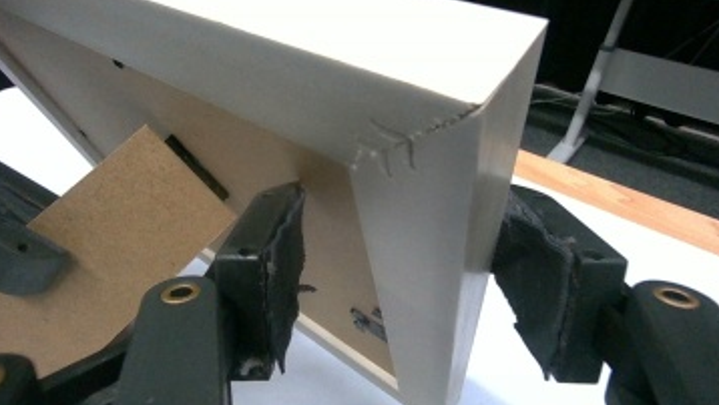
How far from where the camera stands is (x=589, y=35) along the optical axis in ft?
5.122

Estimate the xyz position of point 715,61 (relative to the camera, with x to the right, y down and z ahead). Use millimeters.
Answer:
(1163, -462, 1421)

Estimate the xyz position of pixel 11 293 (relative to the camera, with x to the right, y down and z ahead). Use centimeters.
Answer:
(-10.7, 2.8, 13.2)

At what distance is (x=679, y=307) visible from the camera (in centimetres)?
6.3

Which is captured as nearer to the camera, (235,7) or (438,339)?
(235,7)

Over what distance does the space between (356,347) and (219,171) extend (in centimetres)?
11.2

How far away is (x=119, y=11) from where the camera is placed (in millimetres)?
84

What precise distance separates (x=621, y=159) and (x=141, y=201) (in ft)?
6.112

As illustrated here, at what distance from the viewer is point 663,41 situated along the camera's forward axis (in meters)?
1.434

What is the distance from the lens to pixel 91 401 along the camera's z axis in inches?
2.36

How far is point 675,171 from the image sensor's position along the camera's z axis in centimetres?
161.7

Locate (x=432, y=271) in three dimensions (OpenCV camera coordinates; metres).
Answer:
(0.014, 0.013, 0.082)

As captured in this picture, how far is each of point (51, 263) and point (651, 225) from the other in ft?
1.358

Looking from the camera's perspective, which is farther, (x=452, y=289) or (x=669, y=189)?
(x=669, y=189)

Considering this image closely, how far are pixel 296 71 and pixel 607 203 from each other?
39.9 centimetres

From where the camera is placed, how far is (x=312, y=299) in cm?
19.6

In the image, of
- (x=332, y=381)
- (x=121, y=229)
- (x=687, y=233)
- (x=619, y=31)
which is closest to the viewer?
(x=121, y=229)

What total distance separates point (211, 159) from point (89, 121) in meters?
0.114

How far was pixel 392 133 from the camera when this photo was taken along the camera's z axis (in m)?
0.062

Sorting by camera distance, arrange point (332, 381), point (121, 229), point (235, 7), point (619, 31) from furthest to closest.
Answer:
1. point (619, 31)
2. point (332, 381)
3. point (121, 229)
4. point (235, 7)

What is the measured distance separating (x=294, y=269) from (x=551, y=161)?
1.355ft

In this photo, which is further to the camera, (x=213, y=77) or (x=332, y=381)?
(x=332, y=381)

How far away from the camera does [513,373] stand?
0.755ft
